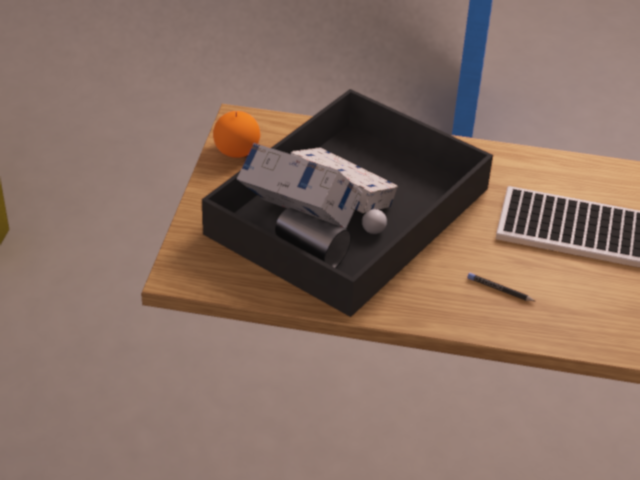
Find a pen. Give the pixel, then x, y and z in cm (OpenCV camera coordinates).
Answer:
(499, 287), at (28.1, 7.4, 193.9)

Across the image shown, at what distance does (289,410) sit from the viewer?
9.122 feet

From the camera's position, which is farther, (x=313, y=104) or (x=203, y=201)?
(x=313, y=104)

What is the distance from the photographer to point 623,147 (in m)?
3.555

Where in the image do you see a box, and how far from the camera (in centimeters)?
[300, 184], 190.6 centimeters

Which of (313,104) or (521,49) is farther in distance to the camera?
(521,49)

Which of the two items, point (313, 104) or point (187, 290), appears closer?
point (187, 290)

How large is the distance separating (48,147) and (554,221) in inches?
72.23

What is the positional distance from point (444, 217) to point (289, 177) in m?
0.279

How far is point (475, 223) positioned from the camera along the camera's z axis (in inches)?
81.30

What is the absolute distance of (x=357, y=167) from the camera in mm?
2096

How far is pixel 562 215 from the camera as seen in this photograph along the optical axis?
206.2 centimetres

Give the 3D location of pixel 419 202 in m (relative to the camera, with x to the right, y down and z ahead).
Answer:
(0.168, -0.063, 2.096)

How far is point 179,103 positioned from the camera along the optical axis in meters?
3.641

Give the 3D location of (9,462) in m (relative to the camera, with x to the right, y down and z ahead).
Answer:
(-0.663, 0.475, 2.646)

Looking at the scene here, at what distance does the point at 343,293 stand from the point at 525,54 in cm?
222.1

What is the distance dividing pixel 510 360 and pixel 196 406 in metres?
1.092

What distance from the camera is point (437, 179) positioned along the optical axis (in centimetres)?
214.4

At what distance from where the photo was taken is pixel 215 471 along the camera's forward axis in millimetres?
2647
